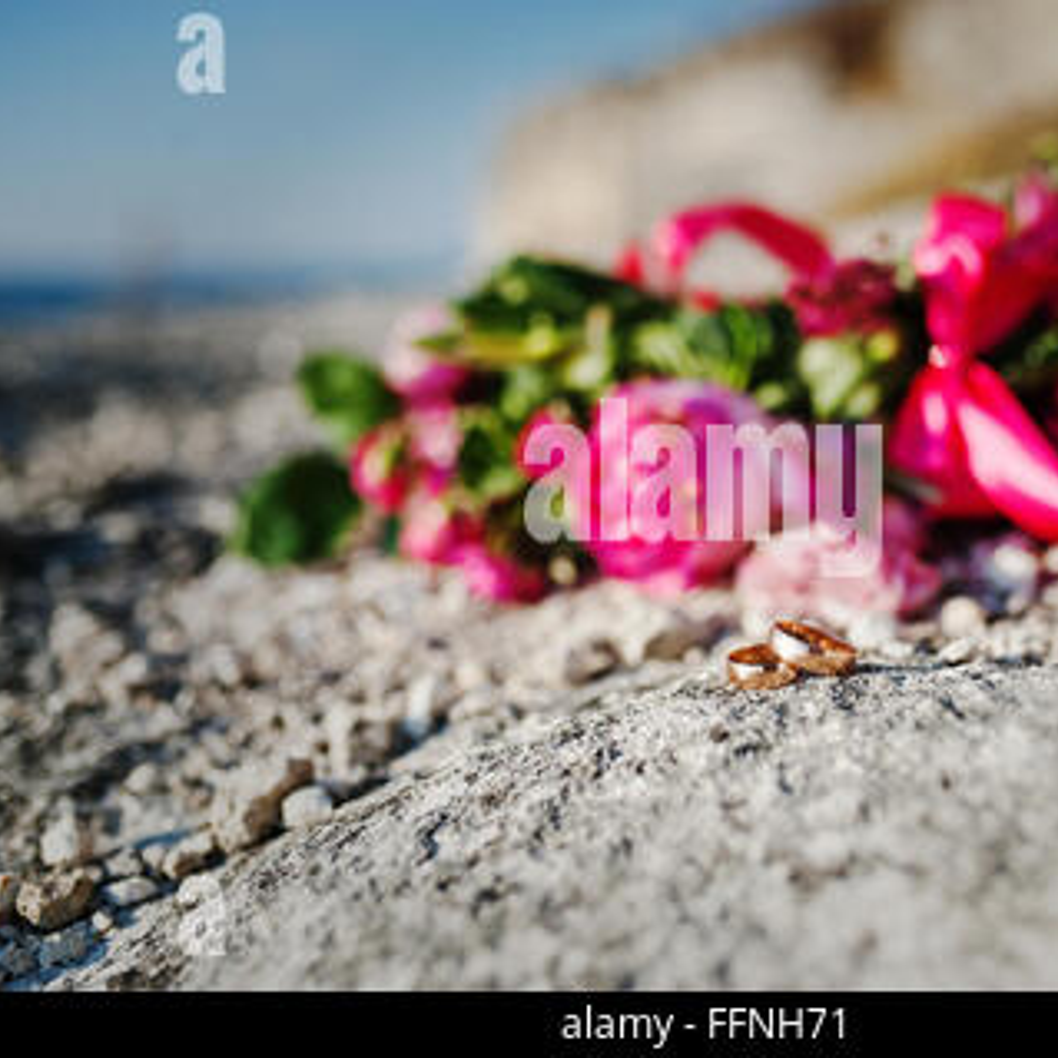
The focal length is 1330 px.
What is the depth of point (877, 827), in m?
0.273
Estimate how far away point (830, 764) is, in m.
0.290
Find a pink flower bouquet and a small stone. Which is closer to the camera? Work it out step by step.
Pink flower bouquet: at (844, 343), depth ≈ 42.1 cm
Small stone: at (257, 800), depth ≈ 36.1 cm
Depths: 36.1 < 42.1
Answer: small stone
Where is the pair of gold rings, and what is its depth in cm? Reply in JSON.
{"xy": [791, 658], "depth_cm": 34.2}
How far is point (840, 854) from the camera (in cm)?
26.9
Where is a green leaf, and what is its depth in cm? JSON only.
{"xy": [542, 310], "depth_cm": 46.2}
